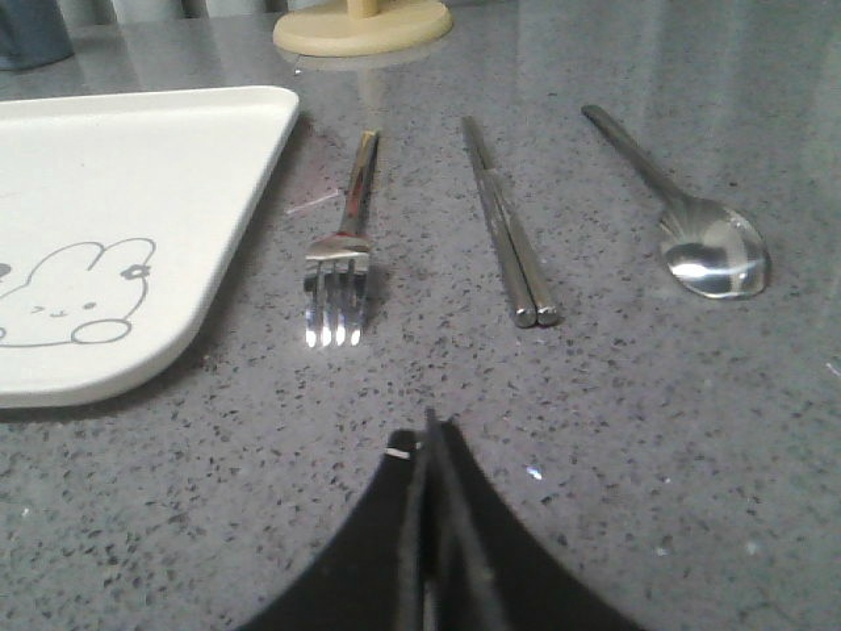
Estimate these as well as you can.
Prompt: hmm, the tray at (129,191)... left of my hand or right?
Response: left

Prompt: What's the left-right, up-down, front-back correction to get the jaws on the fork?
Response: 3.3 cm to the left, then 0.4 cm up, then 12.5 cm forward

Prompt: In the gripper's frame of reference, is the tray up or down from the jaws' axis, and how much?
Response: 0.9 cm up

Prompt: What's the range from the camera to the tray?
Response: 32.1 cm

